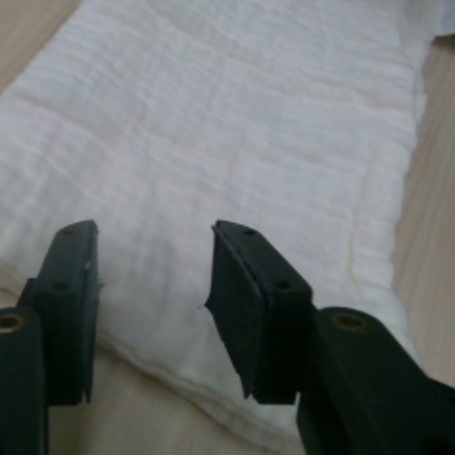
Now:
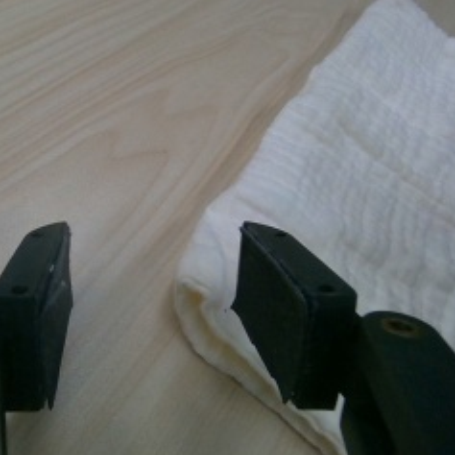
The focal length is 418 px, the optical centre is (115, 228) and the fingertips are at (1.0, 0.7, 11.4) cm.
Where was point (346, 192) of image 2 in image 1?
[155, 75]
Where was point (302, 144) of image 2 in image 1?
[101, 29]
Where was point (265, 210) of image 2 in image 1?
[43, 101]
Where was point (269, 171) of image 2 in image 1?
[54, 60]
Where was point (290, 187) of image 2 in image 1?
[75, 73]
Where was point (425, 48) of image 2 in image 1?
out of view
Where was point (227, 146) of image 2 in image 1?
[24, 48]
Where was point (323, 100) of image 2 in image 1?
out of view
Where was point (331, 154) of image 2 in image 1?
[138, 37]
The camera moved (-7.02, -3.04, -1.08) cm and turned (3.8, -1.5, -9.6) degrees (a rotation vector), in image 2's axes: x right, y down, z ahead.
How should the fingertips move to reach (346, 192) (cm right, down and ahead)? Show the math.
In image 1: (155, 75)
Lens distortion: small
Corrected for the turn = (155, 75) rotated by (-3.8, 1.5, 9.6) degrees = (187, 115)
Parallax in x = 187 − 346 = -159 px
Pixels from centre = 187 − 115 = 72 px
Depth = (focal length × move right − pixels from centre × move ahead) / parallax = (418 × (-7.02) − 72 × (-1.08)) / (-159) = (-2934.36 − (-77.76)) / (-159) = -2856.6 / (-159) = 18.0 cm
Right of the camera = (x − centre x) × depth / focal length = (346 − 115) × 18.0 / 418 = 9.9 cm
Down from the camera = (y − centre y) × depth / focal length = (192 − 228) × 18.0 / 418 = -1.6 cm
Offset = (right, down, depth) − fingertips = (9.9, -1.6, 18.0) − (1.0, 0.7, 11.4) = (8.9, -2.3, 6.6) cm
Between the fingers? no
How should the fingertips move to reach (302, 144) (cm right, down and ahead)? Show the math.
In image 1: (101, 29)
Lens distortion: small
Corrected for the turn = (101, 29) rotated by (-3.8, 1.5, 9.6) degrees = (142, 63)
Parallax in x = 142 − 302 = -160 px
Pixels from centre = 142 − 115 = 27 px
Depth = (focal length × move right − pixels from centre × move ahead) / parallax = (418 × (-7.02) − 27 × (-1.08)) / (-160) = (-2934.36 − (-29.16)) / (-160) = -2905.2 / (-160) = 18.2 cm
Right of the camera = (x − centre x) × depth / focal length = (302 − 115) × 18.2 / 418 = 8.1 cm
Down from the camera = (y − centre y) × depth / focal length = (144 − 228) × 18.2 / 418 = -3.7 cm
Offset = (right, down, depth) − fingertips = (8.1, -3.7, 18.2) − (1.0, 0.7, 11.4) = (7.1, -4.4, 6.8) cm
Between the fingers? no
